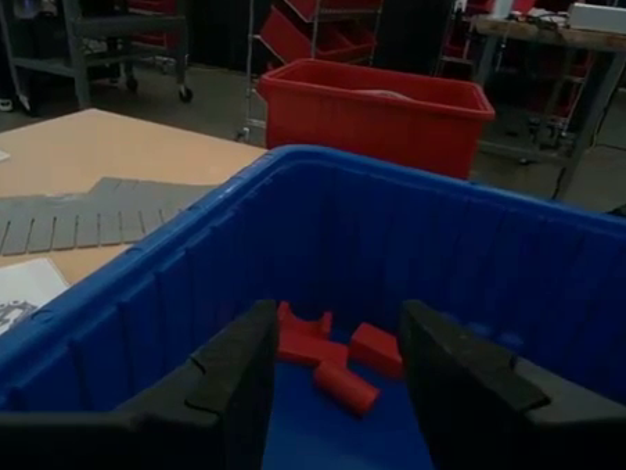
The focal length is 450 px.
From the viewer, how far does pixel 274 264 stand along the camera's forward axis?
43.6 centimetres

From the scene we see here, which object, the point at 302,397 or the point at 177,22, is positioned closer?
the point at 302,397

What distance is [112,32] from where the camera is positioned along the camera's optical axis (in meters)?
3.219

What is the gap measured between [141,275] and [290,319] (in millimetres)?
269

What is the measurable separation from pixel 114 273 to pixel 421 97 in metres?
1.295

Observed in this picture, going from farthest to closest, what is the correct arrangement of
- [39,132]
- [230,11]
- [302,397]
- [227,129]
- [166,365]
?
[230,11]
[227,129]
[39,132]
[302,397]
[166,365]

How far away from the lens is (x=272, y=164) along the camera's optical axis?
402 millimetres

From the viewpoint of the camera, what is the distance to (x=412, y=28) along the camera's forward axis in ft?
11.672

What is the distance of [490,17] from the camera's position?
2.287 meters

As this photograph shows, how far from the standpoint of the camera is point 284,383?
443 mm

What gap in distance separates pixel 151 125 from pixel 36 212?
19.86 inches

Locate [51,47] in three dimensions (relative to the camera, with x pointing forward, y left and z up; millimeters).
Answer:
(3262, 1942, 1389)

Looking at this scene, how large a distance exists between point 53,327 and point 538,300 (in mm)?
363

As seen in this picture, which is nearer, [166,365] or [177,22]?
[166,365]

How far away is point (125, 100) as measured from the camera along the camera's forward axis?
374.1 centimetres

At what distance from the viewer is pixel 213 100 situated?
4.022m

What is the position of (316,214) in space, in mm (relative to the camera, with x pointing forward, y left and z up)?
(450, -3, 21)

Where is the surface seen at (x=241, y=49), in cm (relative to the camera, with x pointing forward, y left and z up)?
(485.5, 77.9, 201.1)

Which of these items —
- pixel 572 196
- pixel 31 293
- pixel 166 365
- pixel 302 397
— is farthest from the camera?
pixel 572 196

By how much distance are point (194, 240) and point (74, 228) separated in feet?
1.575

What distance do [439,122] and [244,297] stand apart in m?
0.815

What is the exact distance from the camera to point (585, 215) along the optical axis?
352 millimetres
